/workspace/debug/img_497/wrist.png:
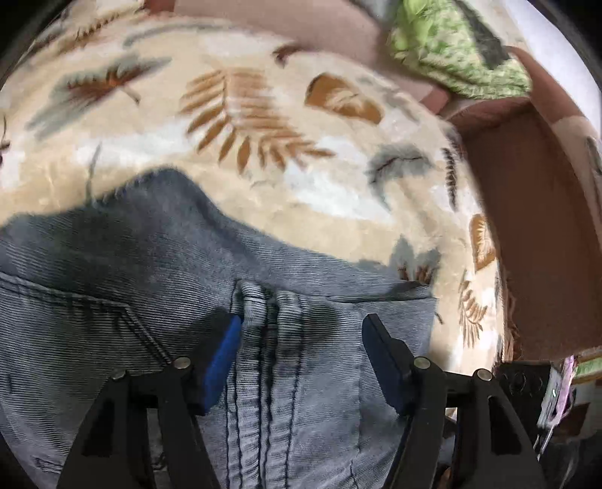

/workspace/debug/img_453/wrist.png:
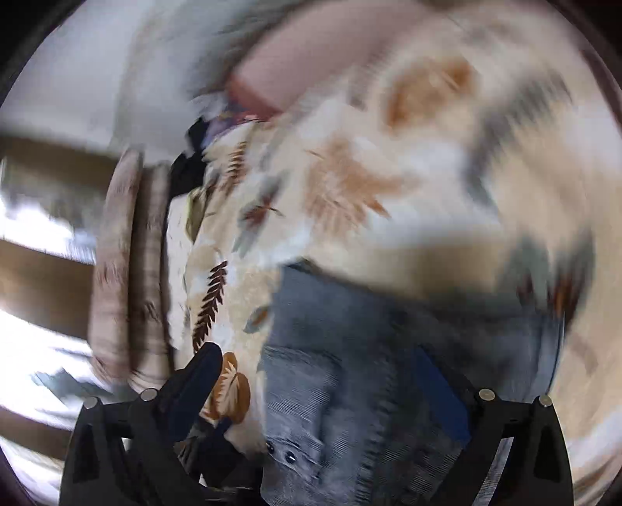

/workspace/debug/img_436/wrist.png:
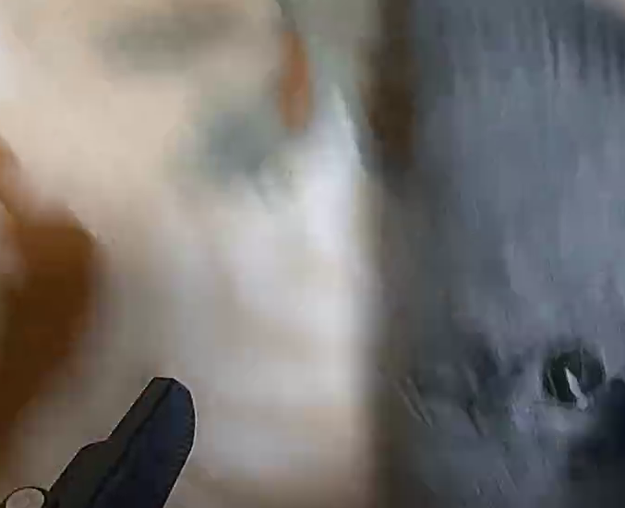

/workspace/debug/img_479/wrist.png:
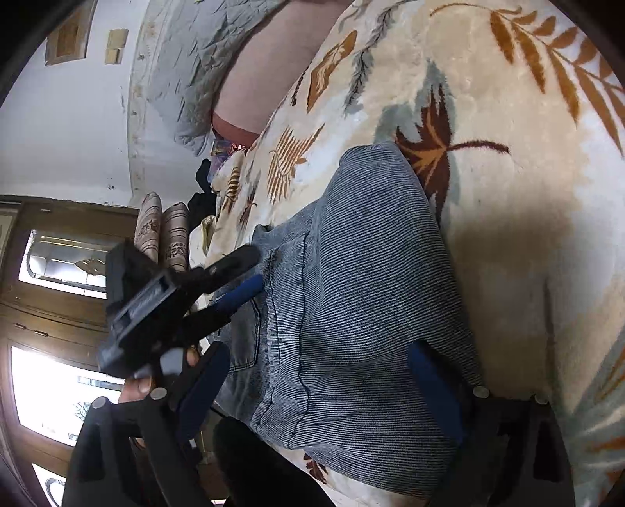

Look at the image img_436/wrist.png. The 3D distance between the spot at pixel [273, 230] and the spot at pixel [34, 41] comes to 4.7 inches.
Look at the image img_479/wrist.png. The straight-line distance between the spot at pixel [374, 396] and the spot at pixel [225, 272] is 5.0 inches.
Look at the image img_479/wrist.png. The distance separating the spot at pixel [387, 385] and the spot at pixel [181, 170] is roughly 53.0 inches.
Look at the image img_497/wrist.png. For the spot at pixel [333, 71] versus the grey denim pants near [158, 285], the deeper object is the spot at pixel [333, 71].
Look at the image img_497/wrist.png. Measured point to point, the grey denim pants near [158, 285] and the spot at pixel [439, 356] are 10.5 inches apart.
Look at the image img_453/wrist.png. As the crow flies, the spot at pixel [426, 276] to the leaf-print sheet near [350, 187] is 5.2 inches.
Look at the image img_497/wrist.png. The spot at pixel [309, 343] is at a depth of 4.9 inches.
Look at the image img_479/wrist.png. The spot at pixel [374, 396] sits 4.3 inches from the camera.
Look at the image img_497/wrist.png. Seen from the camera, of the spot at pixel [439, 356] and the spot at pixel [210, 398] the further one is the spot at pixel [439, 356].
